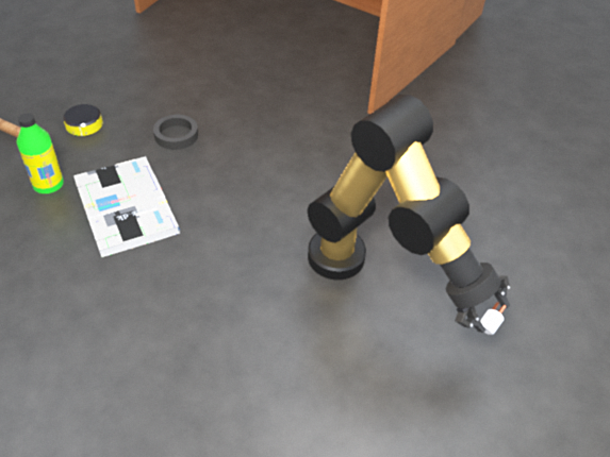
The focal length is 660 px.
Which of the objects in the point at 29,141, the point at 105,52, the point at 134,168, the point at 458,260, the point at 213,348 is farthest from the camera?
the point at 105,52

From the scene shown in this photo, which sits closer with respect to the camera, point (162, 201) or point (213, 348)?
point (213, 348)

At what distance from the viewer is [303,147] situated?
1537mm

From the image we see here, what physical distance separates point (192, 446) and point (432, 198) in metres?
0.539

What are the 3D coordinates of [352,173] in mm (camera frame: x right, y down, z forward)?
(78, -90, 1072)

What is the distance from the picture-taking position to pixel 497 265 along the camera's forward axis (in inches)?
51.66

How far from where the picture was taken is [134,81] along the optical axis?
1.689 meters

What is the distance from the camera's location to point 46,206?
1.376m

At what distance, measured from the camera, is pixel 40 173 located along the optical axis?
53.57 inches

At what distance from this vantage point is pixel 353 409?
3.571 feet

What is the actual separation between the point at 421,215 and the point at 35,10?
58.46 inches

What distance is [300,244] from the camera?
1.330m

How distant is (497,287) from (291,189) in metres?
0.562

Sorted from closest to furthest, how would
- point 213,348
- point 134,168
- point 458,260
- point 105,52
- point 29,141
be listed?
point 458,260 → point 213,348 → point 29,141 → point 134,168 → point 105,52

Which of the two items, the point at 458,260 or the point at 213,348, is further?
the point at 213,348

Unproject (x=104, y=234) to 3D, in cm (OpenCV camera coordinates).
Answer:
(-39.7, 1.2, 130.1)

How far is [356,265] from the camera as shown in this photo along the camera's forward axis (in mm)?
1256

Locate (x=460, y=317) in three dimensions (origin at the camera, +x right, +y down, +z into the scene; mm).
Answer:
(245, 140, 1034)

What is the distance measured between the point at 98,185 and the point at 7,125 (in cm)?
30.8

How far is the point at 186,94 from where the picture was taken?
1660 mm

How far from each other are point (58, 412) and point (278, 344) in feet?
1.240

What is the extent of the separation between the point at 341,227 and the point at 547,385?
1.468 ft
